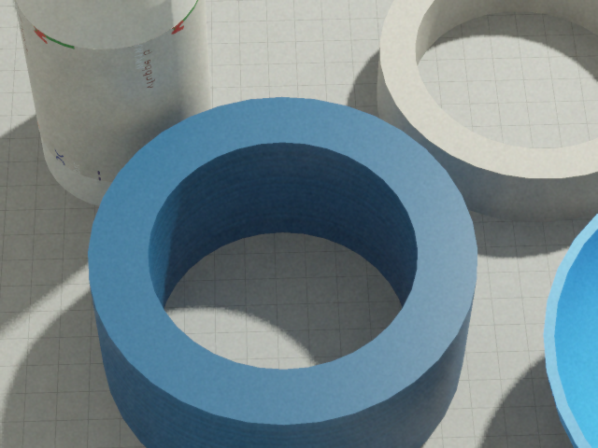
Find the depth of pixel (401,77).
22.7 in.
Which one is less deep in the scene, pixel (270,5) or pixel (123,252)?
Pixel (123,252).
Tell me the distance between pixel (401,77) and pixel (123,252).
4.7 in.
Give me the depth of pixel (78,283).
22.2 in.
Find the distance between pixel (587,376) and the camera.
20.7 in.
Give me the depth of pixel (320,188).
21.7 in.
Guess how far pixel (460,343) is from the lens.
20.1 in.
